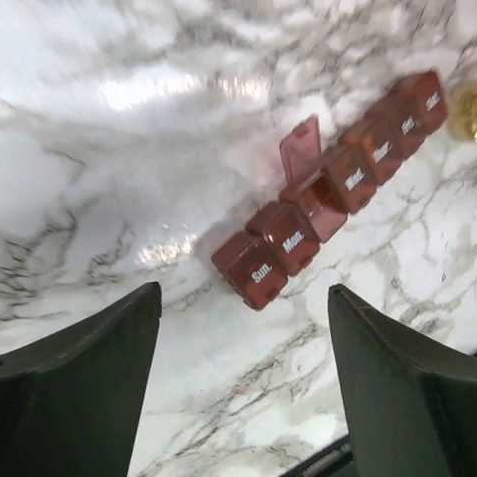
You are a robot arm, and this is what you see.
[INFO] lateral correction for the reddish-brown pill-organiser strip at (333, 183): 0.050 meters to the right
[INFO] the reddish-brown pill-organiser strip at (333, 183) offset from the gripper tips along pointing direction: 0.095 meters
